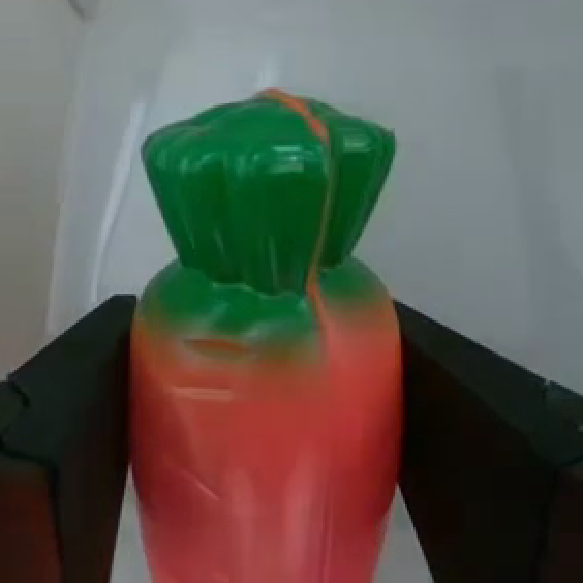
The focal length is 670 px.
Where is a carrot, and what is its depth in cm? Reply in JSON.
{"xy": [263, 381], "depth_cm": 7.6}
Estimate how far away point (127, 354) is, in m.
0.087
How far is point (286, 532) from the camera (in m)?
0.076
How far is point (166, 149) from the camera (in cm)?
8.1
